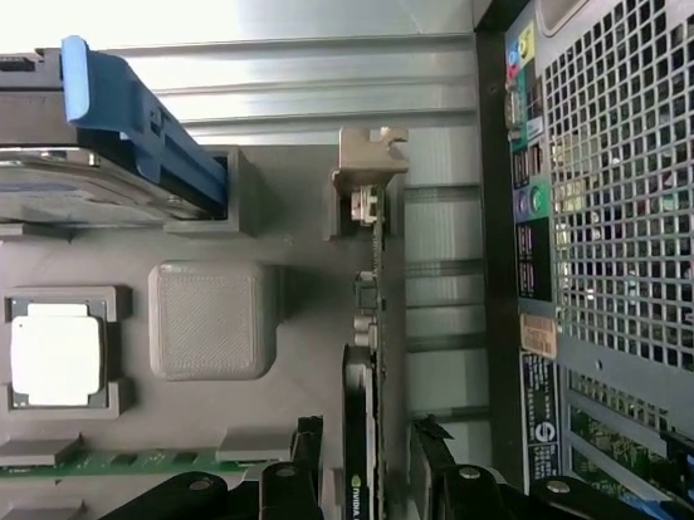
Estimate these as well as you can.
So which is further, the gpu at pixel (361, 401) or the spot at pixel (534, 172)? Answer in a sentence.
Of the gpu at pixel (361, 401) and the spot at pixel (534, 172), the more remote from the camera is the spot at pixel (534, 172).
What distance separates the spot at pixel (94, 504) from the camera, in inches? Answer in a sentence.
The z-distance from the camera to the spot at pixel (94, 504) is 9.7 inches.
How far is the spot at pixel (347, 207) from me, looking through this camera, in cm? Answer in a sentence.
From the viewpoint of this photo, the spot at pixel (347, 207) is 22.2 centimeters away.
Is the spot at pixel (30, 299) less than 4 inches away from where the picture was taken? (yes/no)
No
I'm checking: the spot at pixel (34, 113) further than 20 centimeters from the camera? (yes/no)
No
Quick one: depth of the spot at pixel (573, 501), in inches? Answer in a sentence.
In this image, the depth of the spot at pixel (573, 501) is roughly 3.6 inches.
